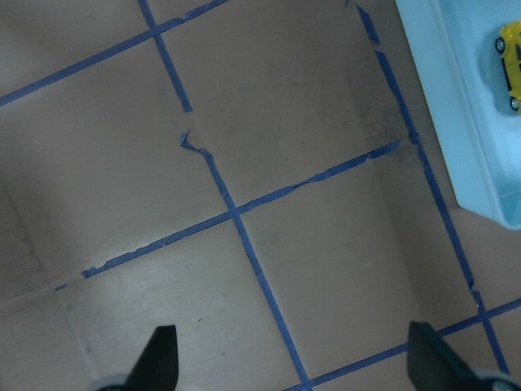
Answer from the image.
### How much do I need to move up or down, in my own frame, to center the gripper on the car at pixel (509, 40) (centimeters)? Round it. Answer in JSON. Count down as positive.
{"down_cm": -21}

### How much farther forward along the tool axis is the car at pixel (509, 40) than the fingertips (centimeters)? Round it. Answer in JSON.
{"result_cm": 28}

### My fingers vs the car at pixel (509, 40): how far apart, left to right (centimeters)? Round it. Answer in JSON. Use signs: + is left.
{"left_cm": -26}

